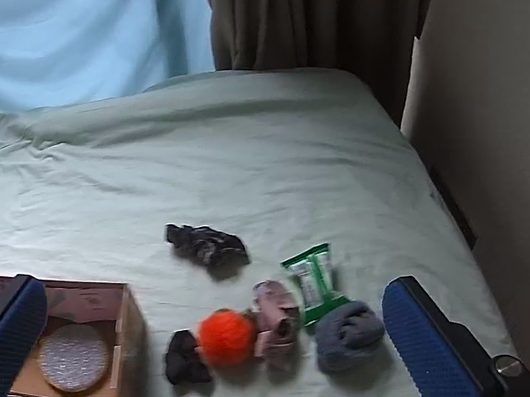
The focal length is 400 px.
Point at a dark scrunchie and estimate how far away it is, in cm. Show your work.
Pixel: (207, 240)
Opposite edges: (165, 233), (248, 260)
Size in the image = sqrt((248 - 165)^2 + (260 - 233)^2) = 87 px
True size: about 13.3 cm
Depth = focal length * true size / size in the image = 400 * 13.3 / 87 = 61.1 cm
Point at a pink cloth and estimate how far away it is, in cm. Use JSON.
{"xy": [276, 318], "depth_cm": 46.1}
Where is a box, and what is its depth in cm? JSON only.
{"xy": [130, 346], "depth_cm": 44.8}
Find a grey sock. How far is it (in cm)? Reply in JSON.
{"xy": [348, 334], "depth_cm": 41.2}
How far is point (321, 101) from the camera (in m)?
0.819
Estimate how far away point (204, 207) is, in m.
0.675
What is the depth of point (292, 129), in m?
0.786
